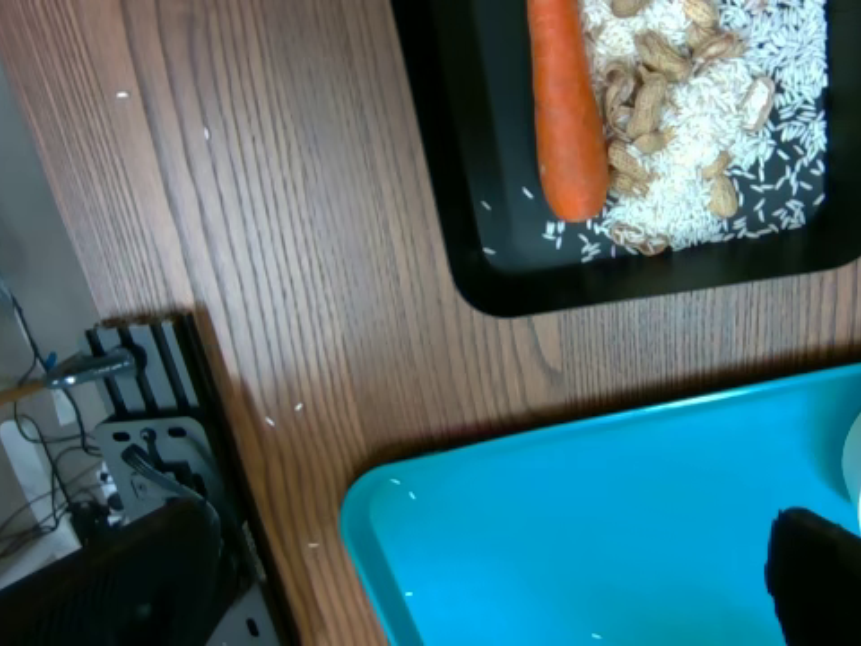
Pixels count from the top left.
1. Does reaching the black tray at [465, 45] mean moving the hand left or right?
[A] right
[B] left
B
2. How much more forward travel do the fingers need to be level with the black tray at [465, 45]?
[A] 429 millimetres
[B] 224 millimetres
B
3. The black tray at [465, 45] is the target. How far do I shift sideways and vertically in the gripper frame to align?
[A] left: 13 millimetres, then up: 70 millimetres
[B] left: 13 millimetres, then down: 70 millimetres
A
